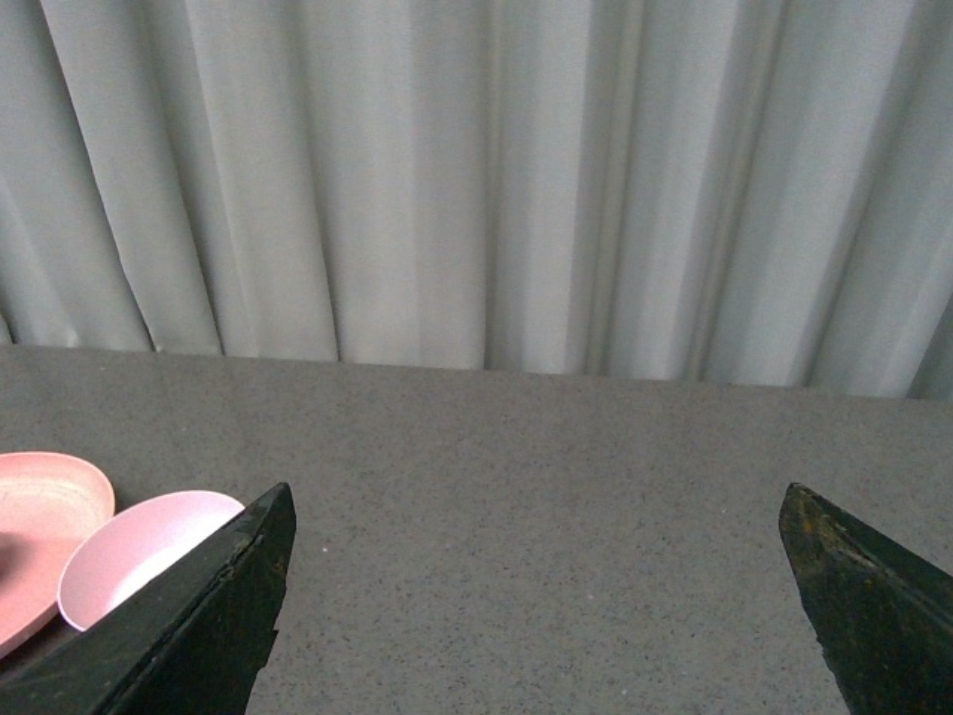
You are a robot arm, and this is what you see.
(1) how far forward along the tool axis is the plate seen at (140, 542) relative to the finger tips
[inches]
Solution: Roughly 9.1 inches.
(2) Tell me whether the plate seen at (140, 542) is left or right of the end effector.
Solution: Easy: left.
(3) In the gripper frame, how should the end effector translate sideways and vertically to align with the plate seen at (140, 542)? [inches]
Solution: Go 10.1 inches left and 10.2 inches down.
